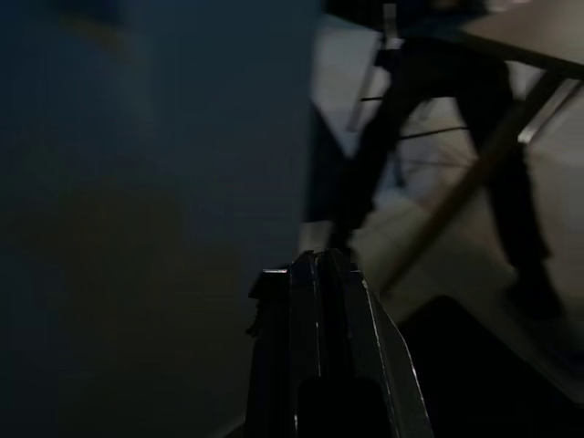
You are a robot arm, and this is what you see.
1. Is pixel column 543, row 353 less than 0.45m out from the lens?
No.
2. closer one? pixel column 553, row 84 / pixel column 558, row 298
Pixel column 553, row 84.
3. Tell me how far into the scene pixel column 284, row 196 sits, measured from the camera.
~0.400m.
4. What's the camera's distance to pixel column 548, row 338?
~0.928m.
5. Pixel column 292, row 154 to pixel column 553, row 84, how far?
~0.501m.
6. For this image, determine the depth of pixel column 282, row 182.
~0.384m.
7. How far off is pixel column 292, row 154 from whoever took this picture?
~0.368m.
